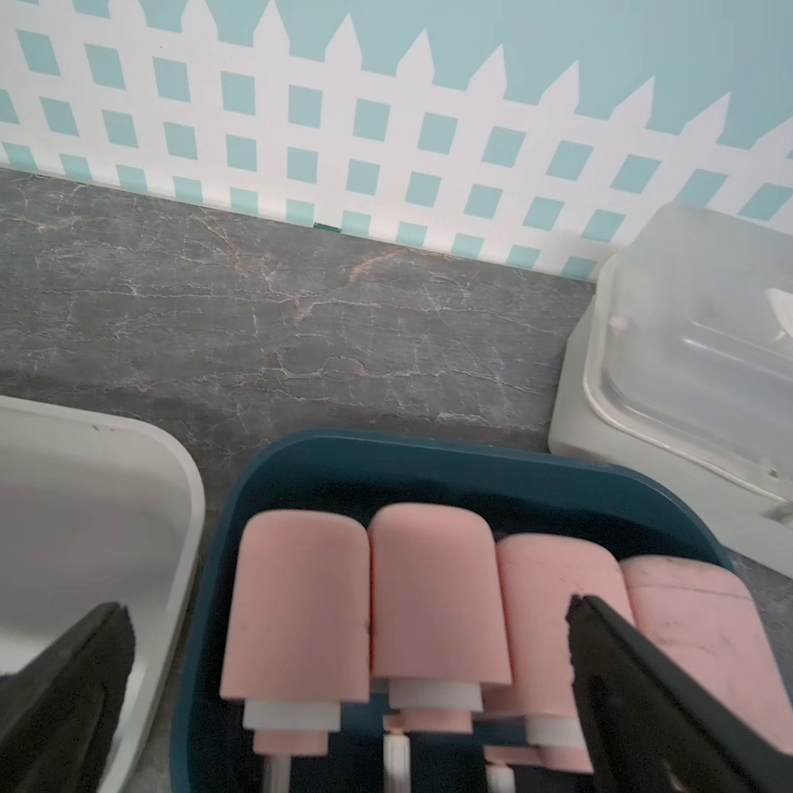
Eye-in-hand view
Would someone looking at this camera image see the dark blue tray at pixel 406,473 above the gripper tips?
Yes.
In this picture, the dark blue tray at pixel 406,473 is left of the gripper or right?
Right.
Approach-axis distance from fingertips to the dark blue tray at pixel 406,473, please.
About 5 inches.
